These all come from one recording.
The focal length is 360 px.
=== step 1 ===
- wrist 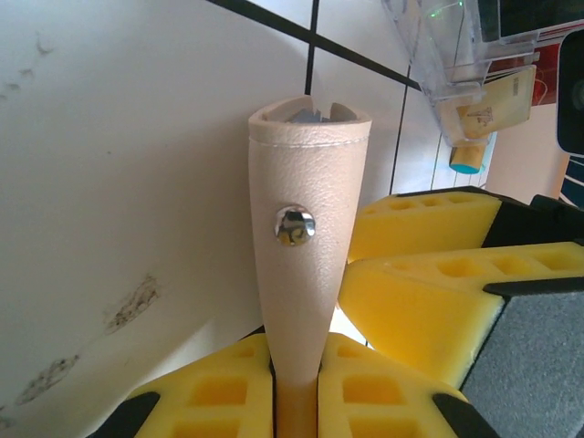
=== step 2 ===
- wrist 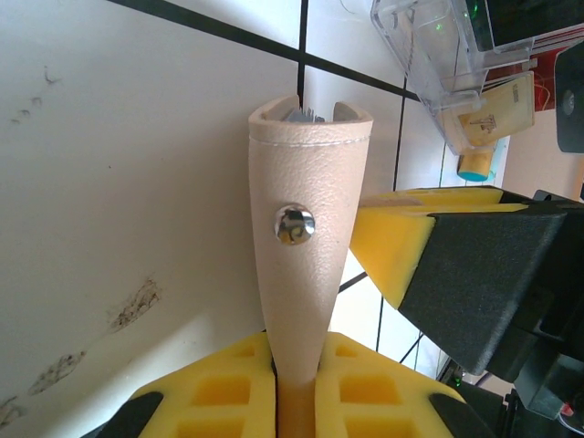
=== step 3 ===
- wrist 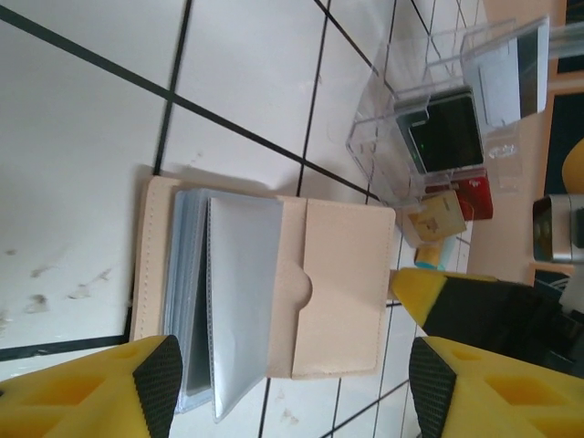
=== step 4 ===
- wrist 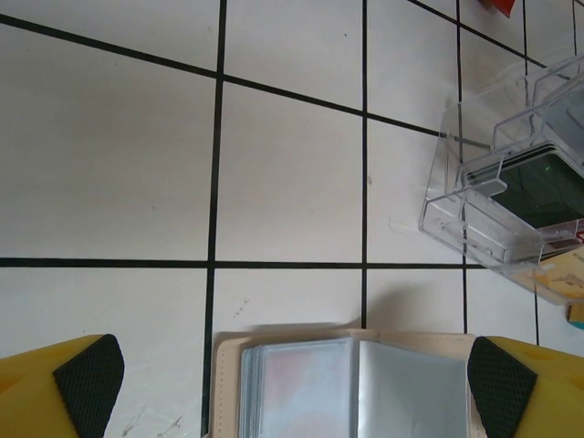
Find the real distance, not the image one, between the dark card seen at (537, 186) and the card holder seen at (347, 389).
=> 181 millimetres
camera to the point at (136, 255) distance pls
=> 166 millimetres
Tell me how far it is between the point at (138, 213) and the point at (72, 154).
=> 37 millimetres
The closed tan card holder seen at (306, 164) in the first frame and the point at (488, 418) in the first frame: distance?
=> 80 millimetres
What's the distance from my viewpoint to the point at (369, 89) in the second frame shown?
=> 168 millimetres
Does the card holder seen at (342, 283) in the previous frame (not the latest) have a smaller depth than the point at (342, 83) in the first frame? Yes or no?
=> no
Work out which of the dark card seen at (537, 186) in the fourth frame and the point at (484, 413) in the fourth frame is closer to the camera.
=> the point at (484, 413) in the fourth frame
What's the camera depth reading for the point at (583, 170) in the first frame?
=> 586 millimetres
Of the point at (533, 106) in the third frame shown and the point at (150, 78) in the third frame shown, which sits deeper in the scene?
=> the point at (533, 106) in the third frame shown
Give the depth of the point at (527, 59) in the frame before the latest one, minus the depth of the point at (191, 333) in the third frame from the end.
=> 155 millimetres
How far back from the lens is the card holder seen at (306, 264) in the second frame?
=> 61 millimetres
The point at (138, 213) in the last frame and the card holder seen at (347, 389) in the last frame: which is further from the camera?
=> the card holder seen at (347, 389) in the last frame
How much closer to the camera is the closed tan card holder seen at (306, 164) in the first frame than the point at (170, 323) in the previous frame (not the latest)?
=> 97 millimetres
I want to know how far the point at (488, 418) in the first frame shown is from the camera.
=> 88 millimetres
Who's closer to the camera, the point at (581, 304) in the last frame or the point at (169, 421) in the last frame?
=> the point at (169, 421) in the last frame
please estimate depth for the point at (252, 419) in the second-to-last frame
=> 209 millimetres
